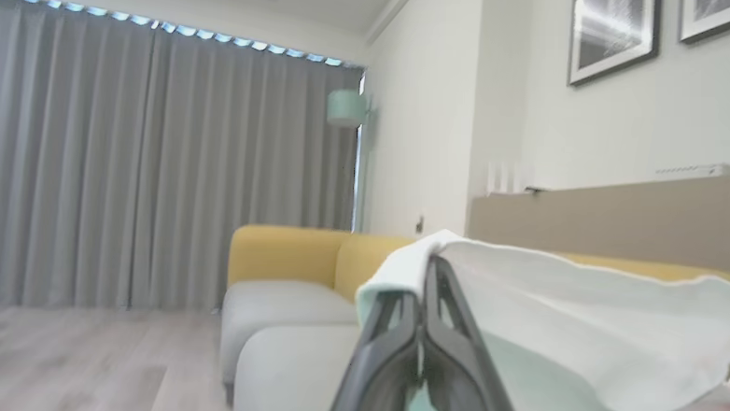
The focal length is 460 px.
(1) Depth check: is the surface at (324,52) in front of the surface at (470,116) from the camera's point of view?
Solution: Nope.
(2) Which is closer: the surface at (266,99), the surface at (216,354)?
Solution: The surface at (216,354).
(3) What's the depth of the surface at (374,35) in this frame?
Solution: 3.63 metres.
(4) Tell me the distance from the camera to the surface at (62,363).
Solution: 2.04 metres.
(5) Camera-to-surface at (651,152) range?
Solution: 1.39 metres.
